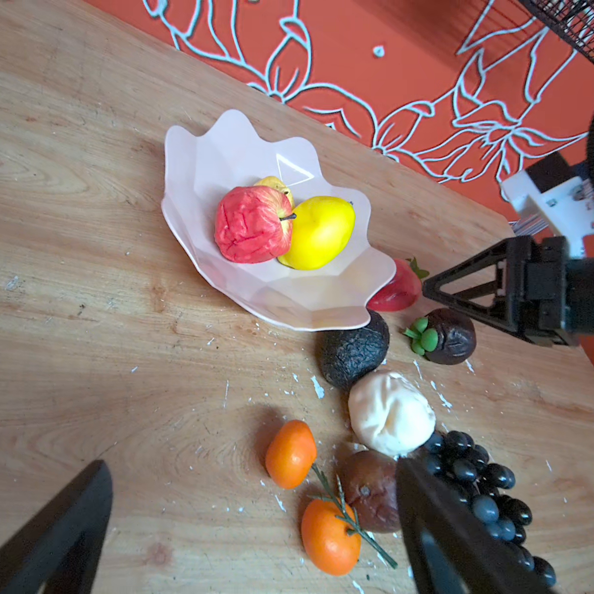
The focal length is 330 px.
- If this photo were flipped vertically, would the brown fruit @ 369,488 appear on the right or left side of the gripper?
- Right.
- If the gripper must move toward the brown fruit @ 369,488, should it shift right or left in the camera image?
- Right.
